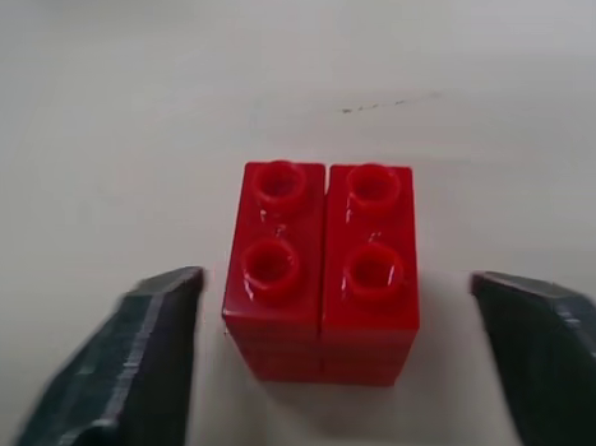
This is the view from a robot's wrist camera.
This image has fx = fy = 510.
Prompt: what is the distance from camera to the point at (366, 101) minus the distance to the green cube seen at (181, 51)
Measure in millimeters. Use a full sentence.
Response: This photo doesn't show any green cube.

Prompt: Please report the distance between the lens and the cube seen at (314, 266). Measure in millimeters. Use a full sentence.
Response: From the viewpoint of this photo, the cube seen at (314, 266) is 88 millimeters away.

